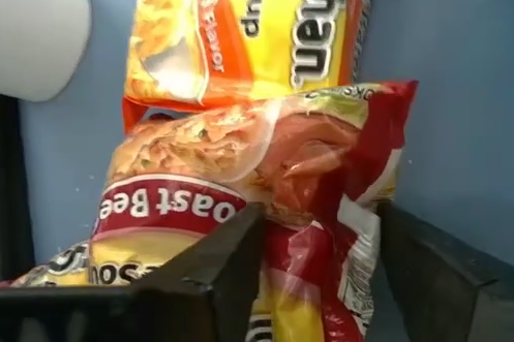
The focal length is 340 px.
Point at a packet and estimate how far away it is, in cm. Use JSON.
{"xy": [298, 152], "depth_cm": 9.4}
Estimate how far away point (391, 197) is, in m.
0.114
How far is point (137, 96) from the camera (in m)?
0.144
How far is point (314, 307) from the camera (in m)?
0.092
